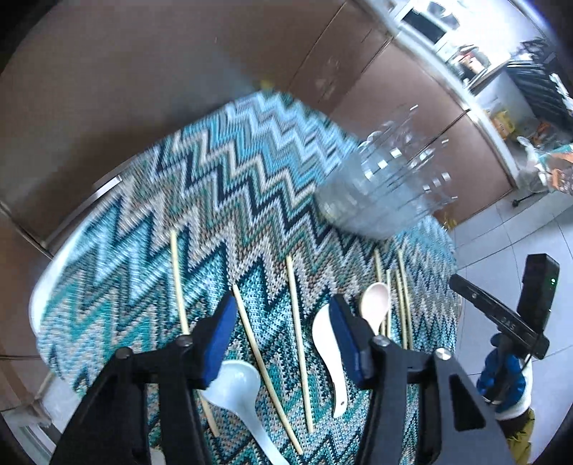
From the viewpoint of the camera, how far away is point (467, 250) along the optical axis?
789 millimetres

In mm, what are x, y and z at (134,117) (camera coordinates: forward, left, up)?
(180, 171, 142)

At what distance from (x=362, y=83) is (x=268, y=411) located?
114.5cm

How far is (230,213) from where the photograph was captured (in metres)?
0.230

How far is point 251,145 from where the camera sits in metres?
0.285

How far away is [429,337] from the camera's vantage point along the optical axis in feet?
0.934

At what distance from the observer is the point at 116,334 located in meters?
0.134

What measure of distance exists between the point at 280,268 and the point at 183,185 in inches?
5.48

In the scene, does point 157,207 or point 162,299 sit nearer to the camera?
point 162,299

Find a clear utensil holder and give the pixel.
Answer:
[380,193]

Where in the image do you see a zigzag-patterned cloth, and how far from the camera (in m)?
(215,186), 0.235 m

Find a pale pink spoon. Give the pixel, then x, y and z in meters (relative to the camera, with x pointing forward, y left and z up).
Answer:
(374, 308), at (0.243, -0.111, -0.082)

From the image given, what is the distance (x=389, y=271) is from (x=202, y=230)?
259 millimetres

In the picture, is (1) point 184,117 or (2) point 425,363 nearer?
(2) point 425,363

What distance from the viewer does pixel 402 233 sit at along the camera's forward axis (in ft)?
1.177

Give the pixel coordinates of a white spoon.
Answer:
(236,386)

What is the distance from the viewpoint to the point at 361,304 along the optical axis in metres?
0.235

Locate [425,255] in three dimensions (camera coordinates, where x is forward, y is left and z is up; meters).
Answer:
(0.369, -0.280, -0.028)

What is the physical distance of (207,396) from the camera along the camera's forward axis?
14.0 cm

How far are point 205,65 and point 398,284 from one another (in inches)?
16.10
